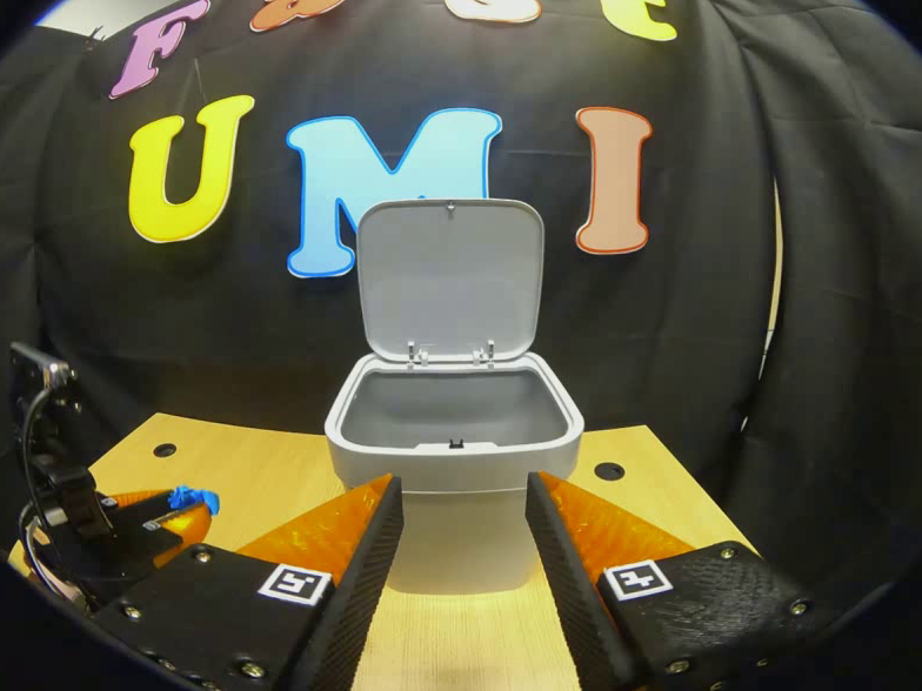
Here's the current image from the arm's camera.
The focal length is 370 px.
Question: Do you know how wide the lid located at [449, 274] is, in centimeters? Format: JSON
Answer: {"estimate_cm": 18.4}

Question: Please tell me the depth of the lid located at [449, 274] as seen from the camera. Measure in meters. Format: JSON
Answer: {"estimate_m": 0.374}

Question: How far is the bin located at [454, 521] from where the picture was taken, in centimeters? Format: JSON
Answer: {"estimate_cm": 25.5}

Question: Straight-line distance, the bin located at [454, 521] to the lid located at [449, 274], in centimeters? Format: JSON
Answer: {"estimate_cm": 26.0}

